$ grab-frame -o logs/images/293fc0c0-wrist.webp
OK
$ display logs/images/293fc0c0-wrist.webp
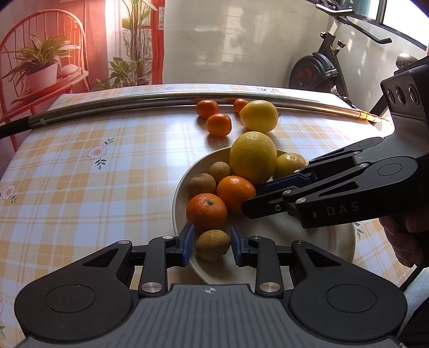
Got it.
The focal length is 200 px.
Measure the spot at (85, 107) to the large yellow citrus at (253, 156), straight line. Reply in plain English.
Looks like 12.6 in.
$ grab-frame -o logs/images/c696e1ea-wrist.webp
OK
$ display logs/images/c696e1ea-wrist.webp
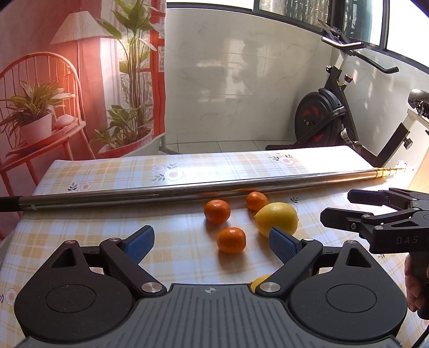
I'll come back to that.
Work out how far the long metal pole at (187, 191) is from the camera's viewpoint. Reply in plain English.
That's 12.6 in.
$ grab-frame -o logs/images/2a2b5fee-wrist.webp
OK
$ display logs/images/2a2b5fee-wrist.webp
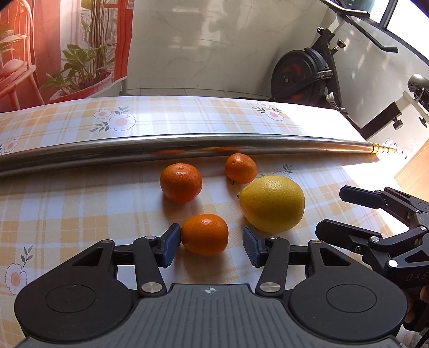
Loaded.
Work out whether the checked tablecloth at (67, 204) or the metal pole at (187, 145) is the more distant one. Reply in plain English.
The metal pole sits farther back.
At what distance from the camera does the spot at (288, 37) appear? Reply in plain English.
42.5 in from the camera.
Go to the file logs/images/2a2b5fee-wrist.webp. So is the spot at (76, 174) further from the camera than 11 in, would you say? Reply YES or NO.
NO
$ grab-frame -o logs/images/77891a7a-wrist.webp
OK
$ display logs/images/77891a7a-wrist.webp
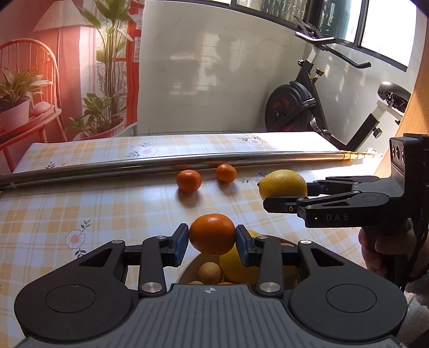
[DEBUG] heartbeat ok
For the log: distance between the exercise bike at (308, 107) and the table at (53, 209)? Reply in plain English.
approx 50.4 in
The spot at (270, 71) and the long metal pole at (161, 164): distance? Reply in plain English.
I'd say 56.5 in.
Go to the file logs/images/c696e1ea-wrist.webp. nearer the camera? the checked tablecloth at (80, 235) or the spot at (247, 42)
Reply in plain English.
Pretty sure it's the checked tablecloth at (80, 235).
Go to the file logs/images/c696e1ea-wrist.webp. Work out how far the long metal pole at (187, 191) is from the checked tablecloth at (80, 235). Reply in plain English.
About 7.4 in.
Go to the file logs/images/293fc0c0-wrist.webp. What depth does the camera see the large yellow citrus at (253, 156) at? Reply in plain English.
Maybe 7.9 in.
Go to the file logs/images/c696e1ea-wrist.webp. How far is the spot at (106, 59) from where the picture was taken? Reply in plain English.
Roughly 25.2 in.
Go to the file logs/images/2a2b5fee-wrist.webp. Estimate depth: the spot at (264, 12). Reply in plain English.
The camera is 36.0 in from the spot at (264, 12).
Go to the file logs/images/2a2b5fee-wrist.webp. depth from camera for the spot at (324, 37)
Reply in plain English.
30.3 in, roughly.
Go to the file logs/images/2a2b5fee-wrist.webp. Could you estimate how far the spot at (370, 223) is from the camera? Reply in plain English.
Somewhere near 9.4 in.
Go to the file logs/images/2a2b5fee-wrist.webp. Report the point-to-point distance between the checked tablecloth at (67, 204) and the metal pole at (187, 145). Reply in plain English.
5.6 in or so.
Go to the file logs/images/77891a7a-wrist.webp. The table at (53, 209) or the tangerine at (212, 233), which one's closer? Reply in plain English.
The closer one is the tangerine.
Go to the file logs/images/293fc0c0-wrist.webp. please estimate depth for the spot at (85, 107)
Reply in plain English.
Approximately 12.1 in.
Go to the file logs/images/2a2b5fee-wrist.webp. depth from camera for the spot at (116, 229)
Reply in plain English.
The camera is 6.3 in from the spot at (116, 229).
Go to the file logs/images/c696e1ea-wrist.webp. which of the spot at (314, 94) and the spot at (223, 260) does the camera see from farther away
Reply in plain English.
The spot at (314, 94) is deeper.
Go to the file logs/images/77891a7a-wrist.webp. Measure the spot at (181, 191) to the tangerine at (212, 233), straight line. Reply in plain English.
Around 7.2 in, point to point.
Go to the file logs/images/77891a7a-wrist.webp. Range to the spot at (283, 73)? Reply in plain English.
Somewhere near 54.6 in.
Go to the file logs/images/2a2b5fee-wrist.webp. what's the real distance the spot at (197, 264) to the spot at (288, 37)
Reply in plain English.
It's about 60.6 in.
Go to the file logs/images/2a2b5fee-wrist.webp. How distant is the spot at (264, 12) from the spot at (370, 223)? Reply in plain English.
My estimate is 52.6 in.
